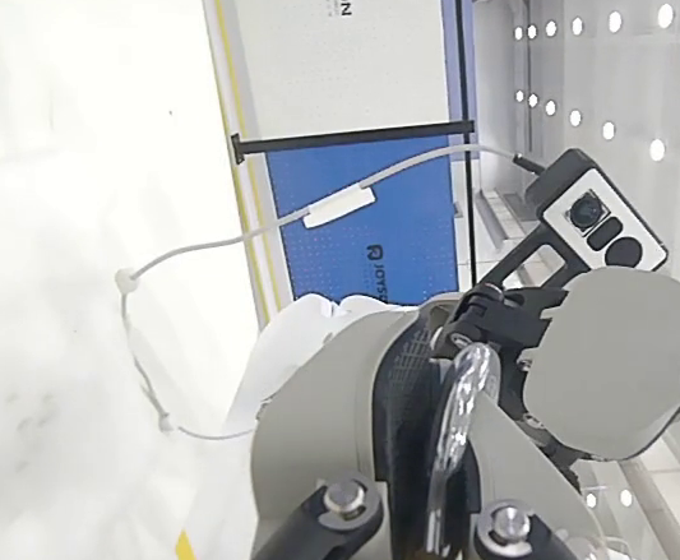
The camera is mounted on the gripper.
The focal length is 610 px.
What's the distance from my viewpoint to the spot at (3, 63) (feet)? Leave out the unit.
1
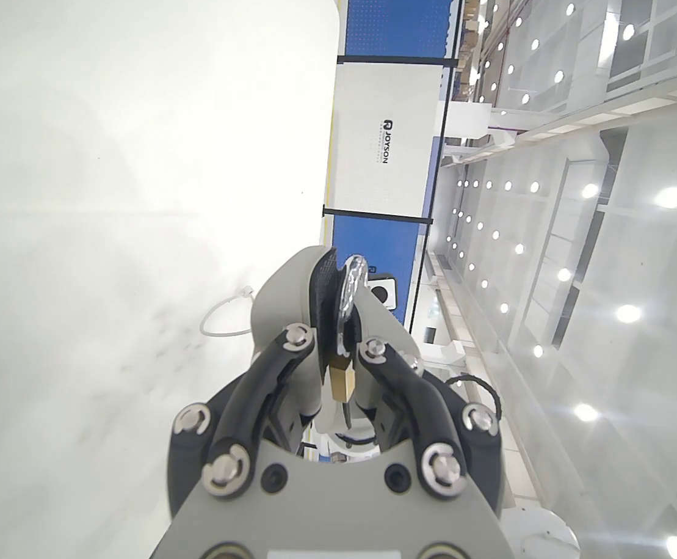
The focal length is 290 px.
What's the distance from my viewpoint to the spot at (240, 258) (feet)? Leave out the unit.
1
